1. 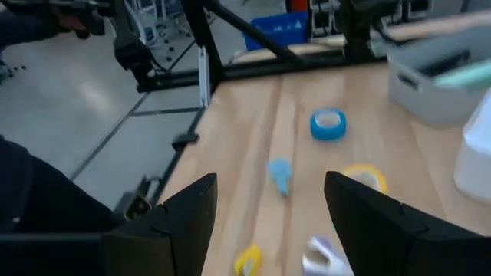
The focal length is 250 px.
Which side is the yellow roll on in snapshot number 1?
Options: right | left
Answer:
right
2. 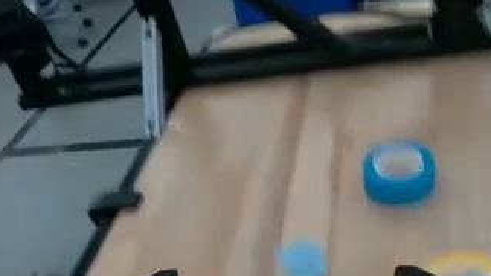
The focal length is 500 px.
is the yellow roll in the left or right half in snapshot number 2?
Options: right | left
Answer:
right
